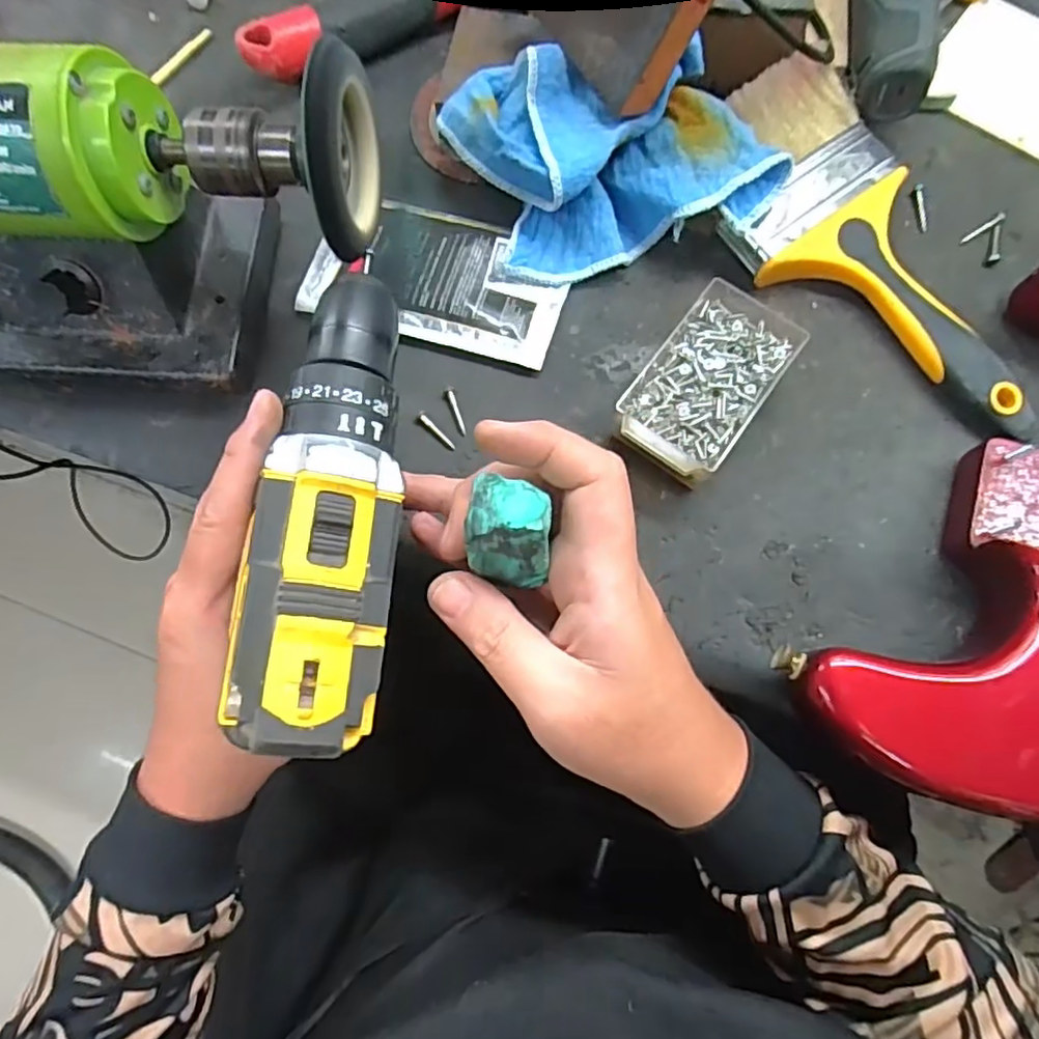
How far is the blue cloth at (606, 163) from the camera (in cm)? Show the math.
Edge pixels: (495, 269), (792, 161)
Real span ~ 16.9 cm
Span in the image = sqrt((792 - 495)**2 + (269 - 161)**2) = 316 px
Focal length ~ 650 px
Depth = focal length * real span / span in the image = 650 * 16.9 / 316 = 34.8 cm
